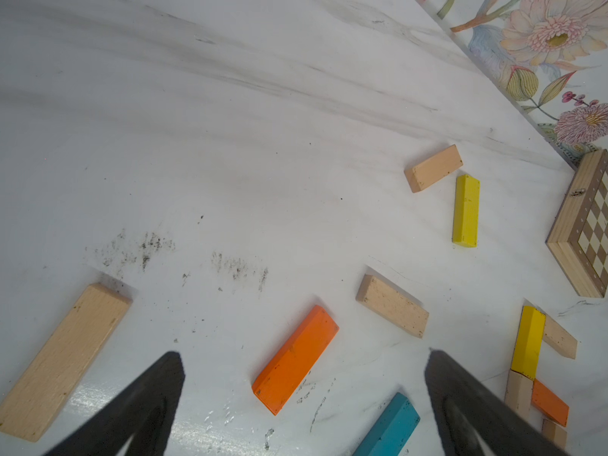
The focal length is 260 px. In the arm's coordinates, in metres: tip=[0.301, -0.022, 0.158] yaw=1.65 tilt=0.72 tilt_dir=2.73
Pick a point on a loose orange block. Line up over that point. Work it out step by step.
Loose orange block: at (296, 360)
Going straight down, the gripper lands at: (243, 307)
Gap right in the image ≈ 0.048 m
Gap up in the image ≈ -0.044 m
Image right, in the arm's axes = (cos(yaw), sin(yaw)) = (cos(1.65), sin(1.65)) = (-0.079, 0.997)
Image up, in the arm's axes = (-sin(yaw), cos(yaw)) = (-0.997, -0.079)
Move = gap right × image right + gap up × image up = 0.048 × (-0.079, 0.997) + (-0.044) × (-0.997, -0.079) = (0.040, 0.051) m
Target = tip + move = (0.301, -0.022) + (0.040, 0.051) = (0.341, 0.029) m
Distance to move = √(0.040² + 0.051²) = 0.065 m
Already lined up (within 0.02 m)? 0.065 ≥ 0.02, so no
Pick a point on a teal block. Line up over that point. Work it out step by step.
Teal block: at (388, 428)
Going straight down, the gripper lands at: (243, 307)
Gap right in the image ≈ 0.144 m
Gap up in the image ≈ -0.117 m
Image right, in the arm's axes = (cos(yaw), sin(yaw)) = (cos(1.65), sin(1.65)) = (-0.079, 0.997)
Image up, in the arm's axes = (-sin(yaw), cos(yaw)) = (-0.997, -0.079)
Move = gap right × image right + gap up × image up = 0.144 × (-0.079, 0.997) + (-0.117) × (-0.997, -0.079) = (0.105, 0.153) m
Target = tip + move = (0.301, -0.022) + (0.105, 0.153) = (0.406, 0.131) m
Distance to move = √(0.105² + 0.153²) = 0.186 m
Already lined up (within 0.02 m)? 0.186 ≥ 0.02, so no
